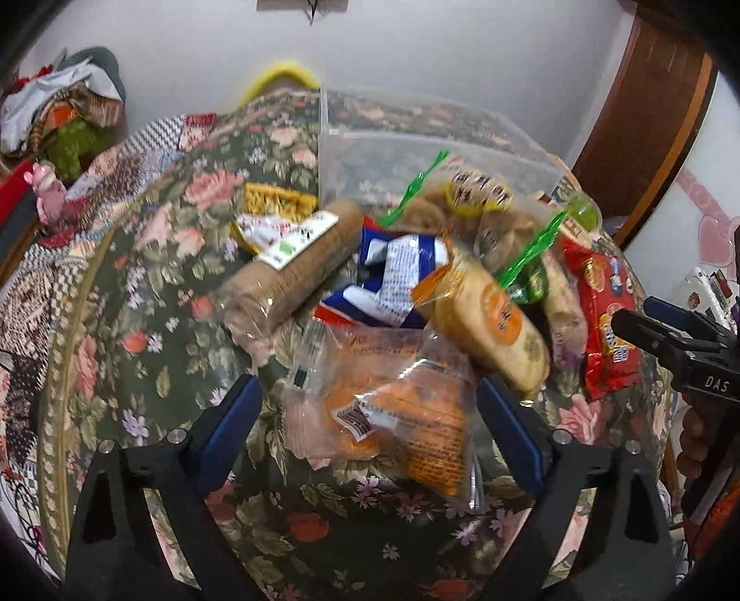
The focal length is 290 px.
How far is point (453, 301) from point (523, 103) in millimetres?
1967

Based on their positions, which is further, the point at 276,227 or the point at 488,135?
the point at 488,135

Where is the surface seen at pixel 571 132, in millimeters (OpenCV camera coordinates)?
(1541, -1273, 1484)

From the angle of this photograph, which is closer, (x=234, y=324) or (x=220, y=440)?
(x=220, y=440)

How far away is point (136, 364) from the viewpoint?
14.2 cm

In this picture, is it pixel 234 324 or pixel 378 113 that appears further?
pixel 378 113

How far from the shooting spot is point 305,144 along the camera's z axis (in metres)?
0.30

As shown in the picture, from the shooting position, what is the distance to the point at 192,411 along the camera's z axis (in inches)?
5.26

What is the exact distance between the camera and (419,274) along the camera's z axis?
0.485 ft

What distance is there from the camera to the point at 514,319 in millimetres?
128

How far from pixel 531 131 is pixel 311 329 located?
6.967 feet

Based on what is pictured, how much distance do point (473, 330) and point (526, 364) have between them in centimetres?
3.9

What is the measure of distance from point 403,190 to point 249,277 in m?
0.15

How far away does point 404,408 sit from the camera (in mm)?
97

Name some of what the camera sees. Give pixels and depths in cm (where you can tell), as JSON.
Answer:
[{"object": "clear plastic bin", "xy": [416, 153]}, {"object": "brown biscuit roll", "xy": [287, 278], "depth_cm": 15.6}, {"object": "round-cracker pack", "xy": [391, 408], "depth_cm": 9.7}]

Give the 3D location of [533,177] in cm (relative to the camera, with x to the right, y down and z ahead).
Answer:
(16.2, -12.1, 23.1)

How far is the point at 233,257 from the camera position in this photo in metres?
0.20

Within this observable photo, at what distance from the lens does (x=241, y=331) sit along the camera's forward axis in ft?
0.51
